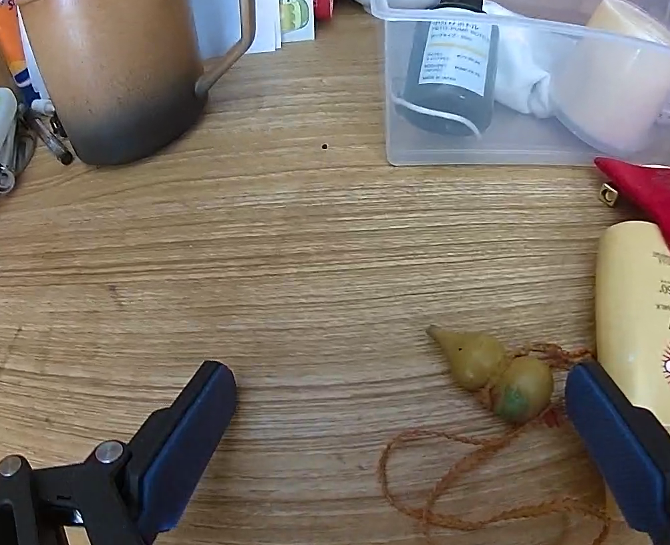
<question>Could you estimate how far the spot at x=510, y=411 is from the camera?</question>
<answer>Measured from the camera, the spot at x=510, y=411 is 0.104 meters away.</answer>
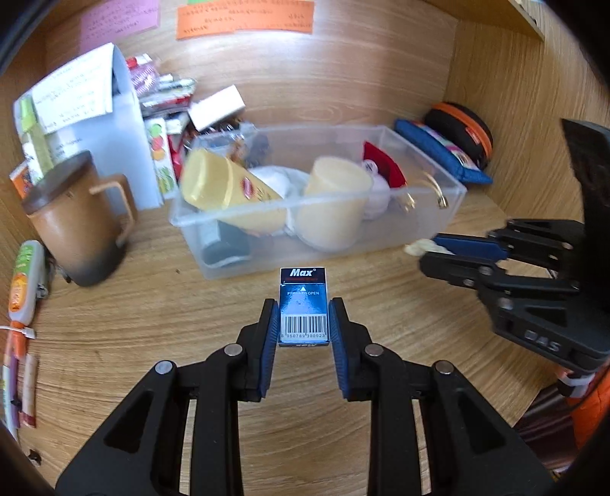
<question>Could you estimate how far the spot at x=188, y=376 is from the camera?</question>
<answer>Measured from the camera, the spot at x=188, y=376 is 0.068 meters away.</answer>
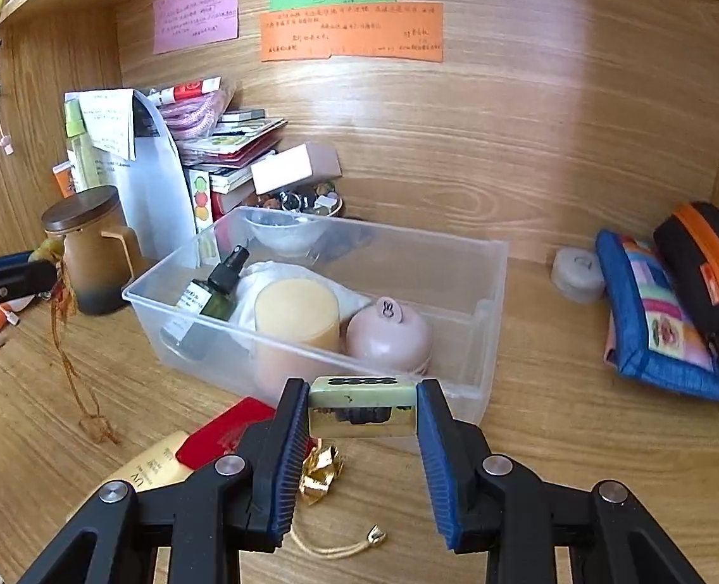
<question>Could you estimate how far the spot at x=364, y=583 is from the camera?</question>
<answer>Measured from the camera, the spot at x=364, y=583 is 0.164 meters away.</answer>
